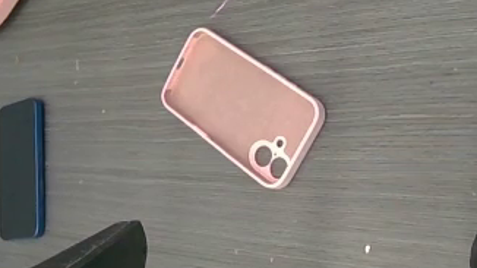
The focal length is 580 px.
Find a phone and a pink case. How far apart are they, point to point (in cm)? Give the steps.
Phone: pixel (22, 188), depth ≈ 59.0 cm
Pink case: pixel (262, 122), depth ≈ 44.3 cm
Offset in the image plane ≈ 26.8 cm
Depth offset = 59.0 - 44.3 = 14.7 cm
Straight-line distance = sqrt(offset in the image plane^2 + depth offset^2) = sqrt(26.8^2 + 14.7^2) = 30.6 cm
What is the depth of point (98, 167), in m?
0.54
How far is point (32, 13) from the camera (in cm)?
61.7
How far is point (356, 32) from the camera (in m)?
0.41
